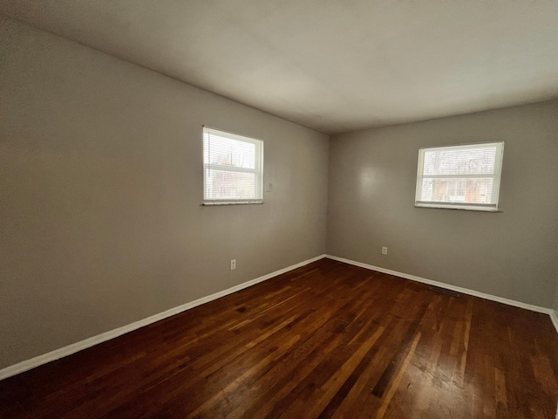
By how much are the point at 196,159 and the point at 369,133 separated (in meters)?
3.04

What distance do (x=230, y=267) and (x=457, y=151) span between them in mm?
3602

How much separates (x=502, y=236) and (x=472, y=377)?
6.69 feet

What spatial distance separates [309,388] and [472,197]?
3212mm

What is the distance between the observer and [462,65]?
1.88 meters

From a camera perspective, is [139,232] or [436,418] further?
[139,232]

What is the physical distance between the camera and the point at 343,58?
72.6 inches

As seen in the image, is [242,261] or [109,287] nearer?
[109,287]

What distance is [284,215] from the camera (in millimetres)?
3652

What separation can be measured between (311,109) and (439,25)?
1.72 metres

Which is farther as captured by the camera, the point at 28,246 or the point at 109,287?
the point at 109,287

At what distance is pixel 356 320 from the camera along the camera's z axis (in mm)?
2328

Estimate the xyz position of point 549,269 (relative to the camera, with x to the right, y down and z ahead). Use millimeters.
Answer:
(3170, 699, 2533)

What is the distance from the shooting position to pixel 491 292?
9.43 ft

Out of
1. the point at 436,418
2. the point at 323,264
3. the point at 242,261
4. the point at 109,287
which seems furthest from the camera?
the point at 323,264

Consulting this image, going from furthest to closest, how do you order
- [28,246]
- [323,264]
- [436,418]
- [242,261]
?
[323,264] > [242,261] > [28,246] > [436,418]

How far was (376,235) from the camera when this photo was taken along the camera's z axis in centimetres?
388

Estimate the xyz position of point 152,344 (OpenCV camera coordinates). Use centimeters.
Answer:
(-112, 119, 191)

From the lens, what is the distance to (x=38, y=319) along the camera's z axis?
5.40ft

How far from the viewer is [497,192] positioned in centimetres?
280

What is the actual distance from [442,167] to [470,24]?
2.23 meters

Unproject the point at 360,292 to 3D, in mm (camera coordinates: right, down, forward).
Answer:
(1124, 1148, 2984)

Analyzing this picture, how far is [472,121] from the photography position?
294 cm
